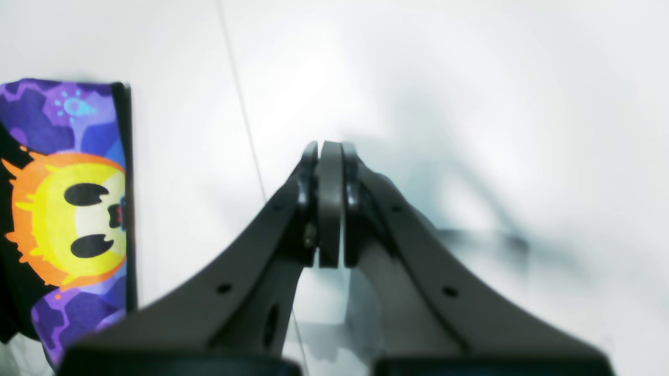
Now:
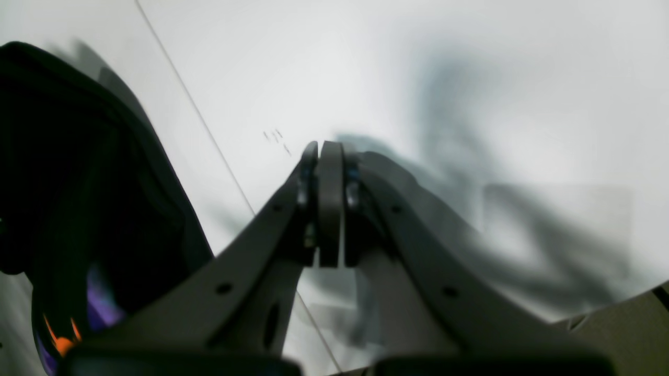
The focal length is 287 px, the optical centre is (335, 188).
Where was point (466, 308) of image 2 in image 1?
on the gripper
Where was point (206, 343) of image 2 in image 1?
on the gripper
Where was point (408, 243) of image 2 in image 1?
on the gripper
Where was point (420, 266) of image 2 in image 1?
on the gripper
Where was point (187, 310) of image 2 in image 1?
on the gripper
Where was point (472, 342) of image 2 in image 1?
on the gripper
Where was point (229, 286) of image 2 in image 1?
on the gripper
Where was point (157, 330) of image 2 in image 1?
on the gripper
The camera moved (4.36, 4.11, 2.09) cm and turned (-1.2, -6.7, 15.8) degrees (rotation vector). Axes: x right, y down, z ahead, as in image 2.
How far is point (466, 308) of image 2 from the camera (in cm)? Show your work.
Same point in image 1: it moves with the camera, so can't triangulate
Depth by eye ≈ 5.4 cm
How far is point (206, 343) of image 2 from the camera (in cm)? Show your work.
Same point in image 1: it moves with the camera, so can't triangulate
Depth by eye ≈ 4.6 cm
